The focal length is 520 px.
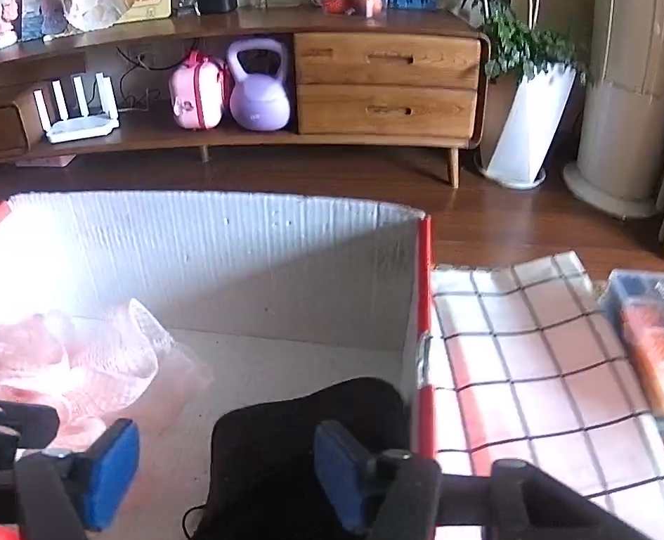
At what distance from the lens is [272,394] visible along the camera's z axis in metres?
0.32

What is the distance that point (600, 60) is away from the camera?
1321 mm

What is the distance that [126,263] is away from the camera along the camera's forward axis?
1.078 ft

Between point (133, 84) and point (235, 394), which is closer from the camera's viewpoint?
point (235, 394)

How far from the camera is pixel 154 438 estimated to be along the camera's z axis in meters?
0.28

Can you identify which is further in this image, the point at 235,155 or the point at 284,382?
the point at 235,155

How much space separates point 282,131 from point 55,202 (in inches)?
46.72

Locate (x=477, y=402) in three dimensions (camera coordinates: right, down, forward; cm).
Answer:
(9.3, 8.0, 31.3)

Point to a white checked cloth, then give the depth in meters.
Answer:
(523, 357), 0.342 meters

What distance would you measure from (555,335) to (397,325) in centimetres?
12.3

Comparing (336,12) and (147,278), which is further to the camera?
(336,12)

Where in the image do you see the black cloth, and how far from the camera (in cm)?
[277,463], 20.6 cm

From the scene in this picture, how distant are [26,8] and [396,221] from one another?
1.73 metres

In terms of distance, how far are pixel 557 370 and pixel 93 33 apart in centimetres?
158.4

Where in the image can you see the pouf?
(73, 357)

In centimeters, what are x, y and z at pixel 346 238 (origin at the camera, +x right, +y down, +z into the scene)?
(0.8, -1.8, 30.2)

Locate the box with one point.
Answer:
[206,252]

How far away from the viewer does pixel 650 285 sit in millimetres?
349

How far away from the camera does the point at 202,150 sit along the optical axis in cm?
163.4

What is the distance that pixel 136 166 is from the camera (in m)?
1.61

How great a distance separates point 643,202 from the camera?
1.44 metres
